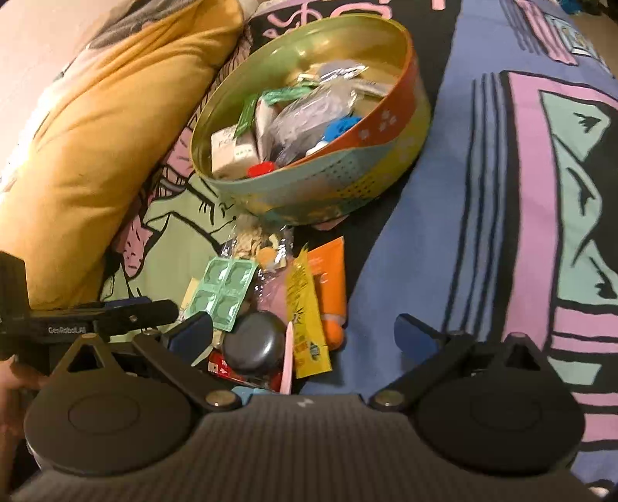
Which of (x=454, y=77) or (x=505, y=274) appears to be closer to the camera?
(x=505, y=274)

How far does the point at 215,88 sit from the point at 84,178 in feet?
1.026

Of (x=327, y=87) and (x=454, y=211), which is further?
(x=327, y=87)

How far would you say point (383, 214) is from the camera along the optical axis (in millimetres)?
237

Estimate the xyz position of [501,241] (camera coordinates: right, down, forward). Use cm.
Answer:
(13.9, -0.4, 17.2)

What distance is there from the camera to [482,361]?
0.071 m

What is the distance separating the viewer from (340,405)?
0.177 feet

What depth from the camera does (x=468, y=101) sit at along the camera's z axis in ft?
0.751

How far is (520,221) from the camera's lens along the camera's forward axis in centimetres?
16.8

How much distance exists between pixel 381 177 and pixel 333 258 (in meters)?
0.079

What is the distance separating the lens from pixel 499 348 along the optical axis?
2.74 inches

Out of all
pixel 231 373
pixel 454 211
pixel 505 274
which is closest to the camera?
pixel 505 274

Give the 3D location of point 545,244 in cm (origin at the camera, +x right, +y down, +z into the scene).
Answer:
(16.9, -0.1, 15.1)

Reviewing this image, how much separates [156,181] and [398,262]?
1.432ft

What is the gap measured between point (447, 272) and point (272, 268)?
0.491 ft

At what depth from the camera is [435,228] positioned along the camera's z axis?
0.673 feet

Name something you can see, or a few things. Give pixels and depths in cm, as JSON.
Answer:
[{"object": "yellow sachet", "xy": [307, 321], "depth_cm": 19.0}, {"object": "dark grey rounded case", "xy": [253, 342], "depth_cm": 22.0}, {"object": "mustard-yellow pillow", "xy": [104, 147], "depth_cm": 35.5}, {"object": "orange tube", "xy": [332, 286], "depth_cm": 21.8}]

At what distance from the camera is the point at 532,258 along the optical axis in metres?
0.154
